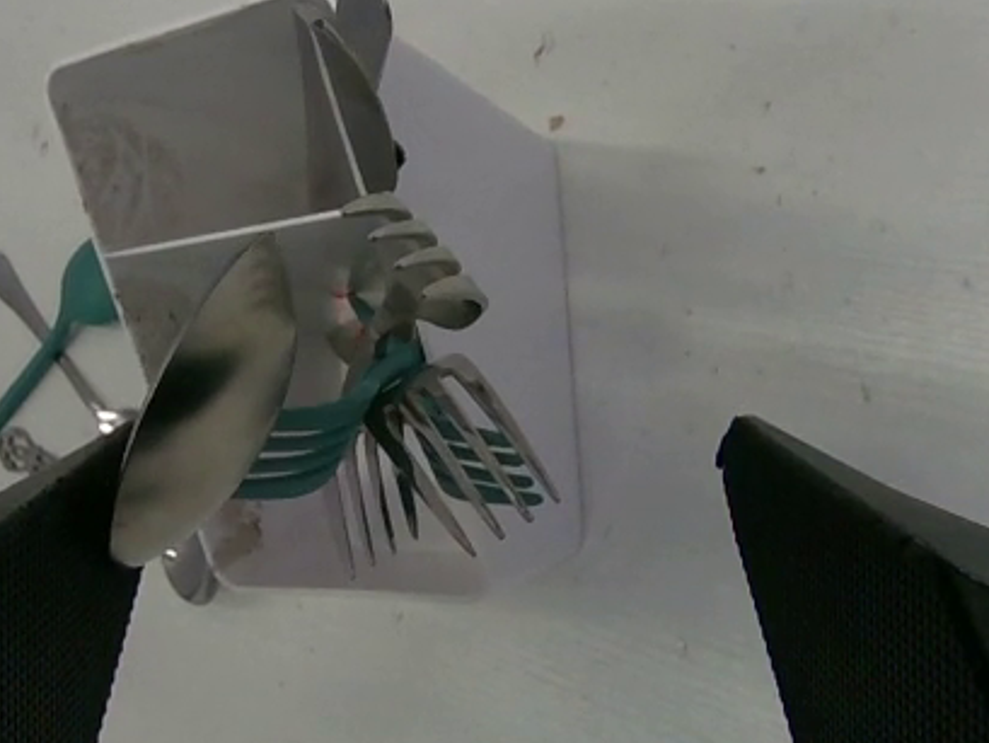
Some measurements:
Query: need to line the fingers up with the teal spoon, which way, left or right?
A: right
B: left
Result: B
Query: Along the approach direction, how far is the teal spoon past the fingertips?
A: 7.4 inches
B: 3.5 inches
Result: A
